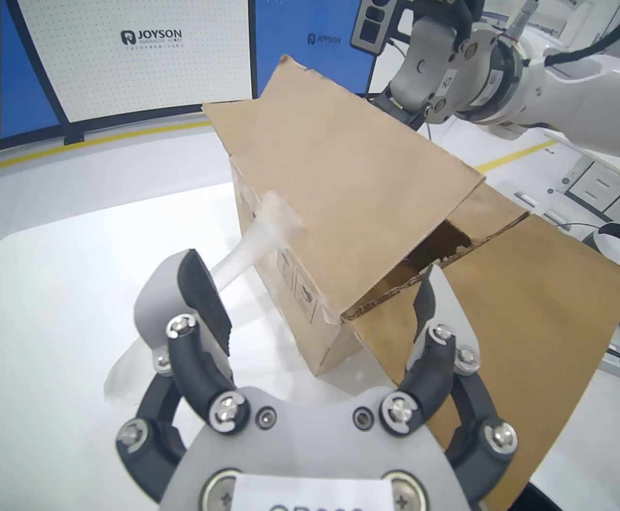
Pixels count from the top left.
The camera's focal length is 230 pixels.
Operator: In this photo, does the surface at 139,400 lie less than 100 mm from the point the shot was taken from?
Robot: no
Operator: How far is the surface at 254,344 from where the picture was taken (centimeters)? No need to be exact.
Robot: Approximately 29 cm.
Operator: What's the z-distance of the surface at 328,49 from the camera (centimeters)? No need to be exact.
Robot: The camera is 225 cm from the surface at 328,49.
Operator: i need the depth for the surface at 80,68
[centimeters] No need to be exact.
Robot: It's roughly 139 cm from the lens.
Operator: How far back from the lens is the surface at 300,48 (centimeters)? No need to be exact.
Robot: Roughly 210 cm.
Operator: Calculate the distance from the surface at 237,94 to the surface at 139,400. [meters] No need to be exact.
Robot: 2.56 m
